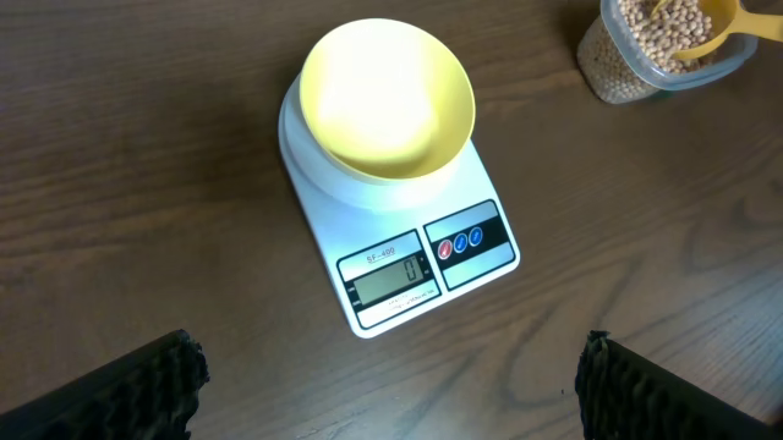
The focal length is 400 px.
Please say whether the white scale at (416, 263) lies to the right of the robot's hand. (yes/no)

Yes

How far should the hand move laterally to line up with the pale yellow bowl at (387, 97)?

To be in line with the pale yellow bowl at (387, 97), the fingertips should slide 0.5 centimeters to the left.

What's the forward offset of the white scale at (416, 263) from the fingertips along the tool axis?

Along the gripper's pointing direction, the white scale at (416, 263) lies ahead of the fingertips by 18.8 centimeters.

